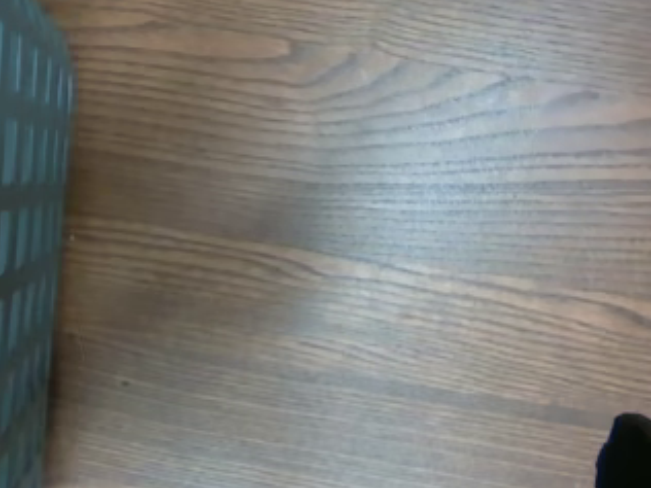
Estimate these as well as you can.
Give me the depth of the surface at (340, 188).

16.2 inches

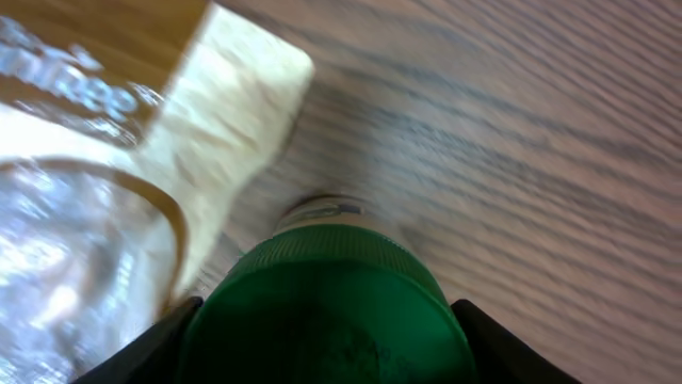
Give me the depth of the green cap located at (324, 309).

2.7 inches

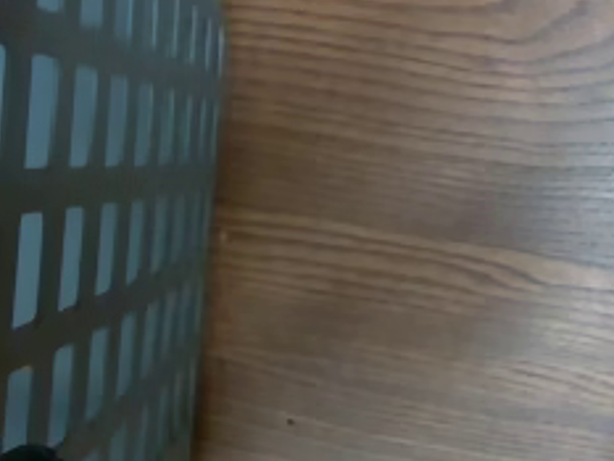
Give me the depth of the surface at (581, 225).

15.3 inches

